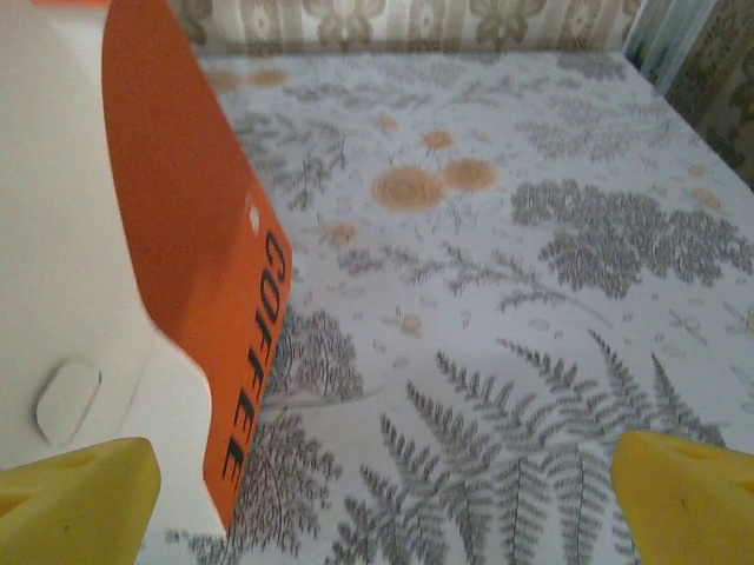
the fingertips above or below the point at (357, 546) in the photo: above
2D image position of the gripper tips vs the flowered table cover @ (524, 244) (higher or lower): lower
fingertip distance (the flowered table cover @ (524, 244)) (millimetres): 178
